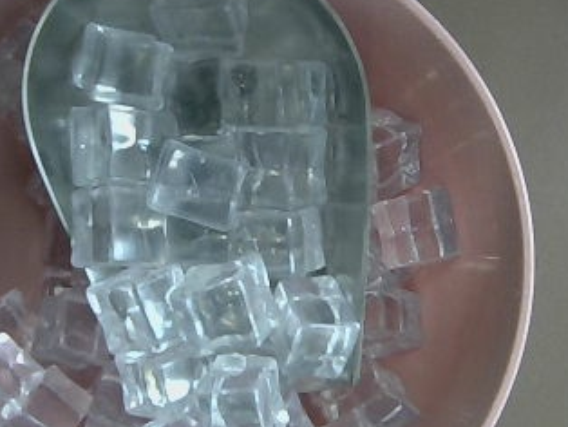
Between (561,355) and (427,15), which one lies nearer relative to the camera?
(427,15)

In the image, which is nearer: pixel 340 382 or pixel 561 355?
pixel 340 382

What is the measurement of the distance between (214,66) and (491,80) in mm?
141

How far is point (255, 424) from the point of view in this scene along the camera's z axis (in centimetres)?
24.7

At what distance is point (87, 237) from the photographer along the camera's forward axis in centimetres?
24.8

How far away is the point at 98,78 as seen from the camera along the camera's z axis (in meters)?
0.246

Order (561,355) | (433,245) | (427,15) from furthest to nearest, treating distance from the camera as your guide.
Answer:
(561,355), (433,245), (427,15)

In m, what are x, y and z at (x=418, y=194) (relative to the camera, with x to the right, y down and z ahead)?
(0.046, -0.007, 0.287)

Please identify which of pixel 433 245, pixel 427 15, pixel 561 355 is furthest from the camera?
pixel 561 355

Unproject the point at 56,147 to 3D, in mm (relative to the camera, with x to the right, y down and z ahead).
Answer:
(-67, -20, 246)

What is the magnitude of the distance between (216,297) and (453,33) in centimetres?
16.3

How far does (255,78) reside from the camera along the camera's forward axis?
0.247 m

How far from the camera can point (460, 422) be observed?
0.256m

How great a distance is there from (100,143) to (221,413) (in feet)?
0.289

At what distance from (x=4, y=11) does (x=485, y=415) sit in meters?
0.187

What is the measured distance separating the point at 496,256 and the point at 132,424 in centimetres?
12.8

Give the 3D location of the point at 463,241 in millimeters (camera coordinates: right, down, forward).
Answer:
(60, 9, 281)

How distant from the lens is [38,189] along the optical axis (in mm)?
310

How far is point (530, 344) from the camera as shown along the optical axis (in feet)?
1.125

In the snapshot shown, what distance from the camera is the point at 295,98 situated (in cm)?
24.6

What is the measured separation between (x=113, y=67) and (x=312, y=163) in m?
0.065

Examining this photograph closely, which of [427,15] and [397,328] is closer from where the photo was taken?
[427,15]

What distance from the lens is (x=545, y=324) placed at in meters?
0.343
